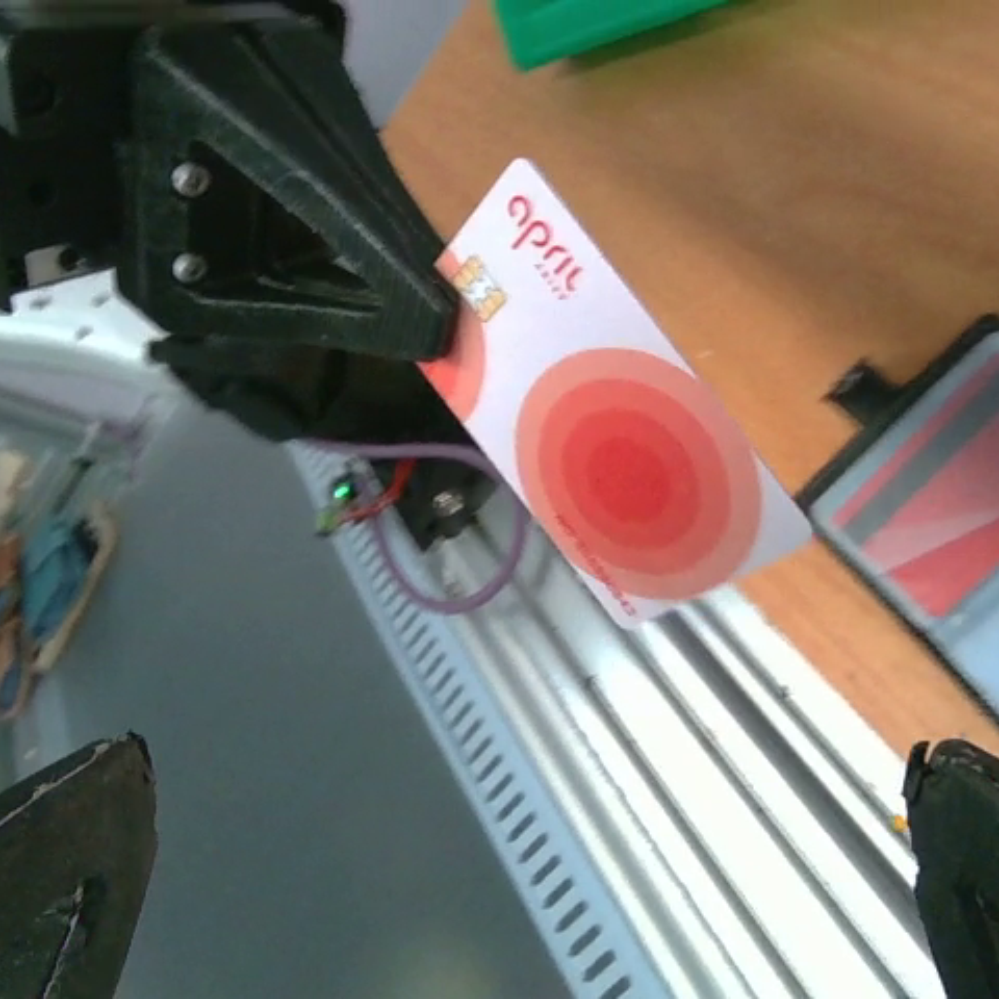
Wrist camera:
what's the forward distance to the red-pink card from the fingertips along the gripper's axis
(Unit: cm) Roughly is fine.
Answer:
7 cm
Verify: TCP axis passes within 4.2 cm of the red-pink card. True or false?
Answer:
true
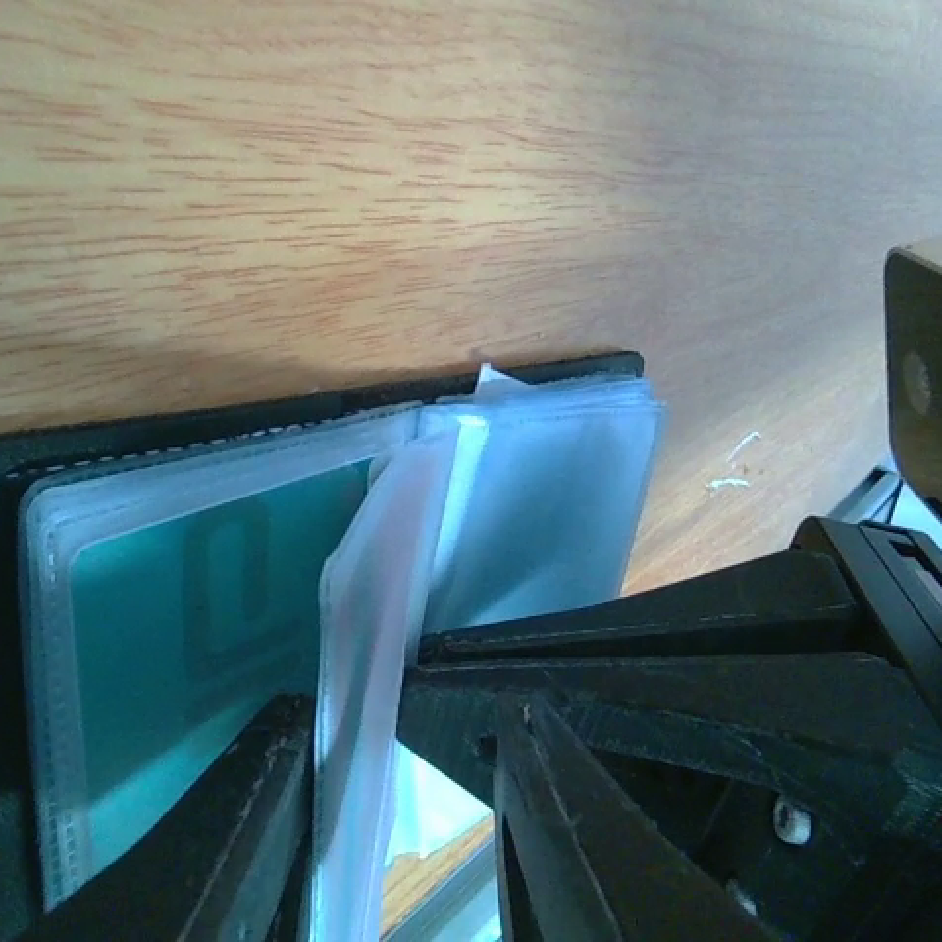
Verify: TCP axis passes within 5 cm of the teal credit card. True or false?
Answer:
true
